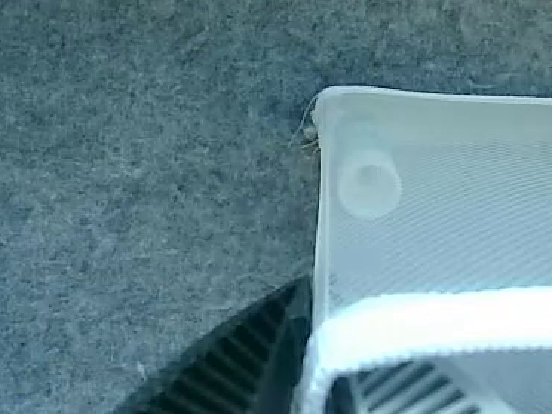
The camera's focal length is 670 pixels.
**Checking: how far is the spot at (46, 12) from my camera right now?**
27.8 cm

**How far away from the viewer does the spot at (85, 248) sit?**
27.7 cm

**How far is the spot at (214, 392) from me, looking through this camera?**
10.3 cm

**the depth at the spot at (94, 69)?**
27.7 cm

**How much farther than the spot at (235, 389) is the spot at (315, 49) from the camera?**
16.9 cm

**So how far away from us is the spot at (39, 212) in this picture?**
27.8 cm

